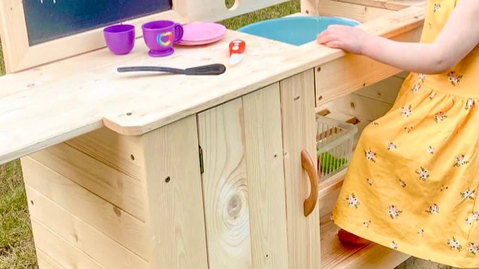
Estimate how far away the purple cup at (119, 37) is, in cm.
184.1
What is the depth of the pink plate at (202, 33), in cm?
194.9
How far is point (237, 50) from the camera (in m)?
1.80
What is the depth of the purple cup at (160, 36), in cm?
183.8
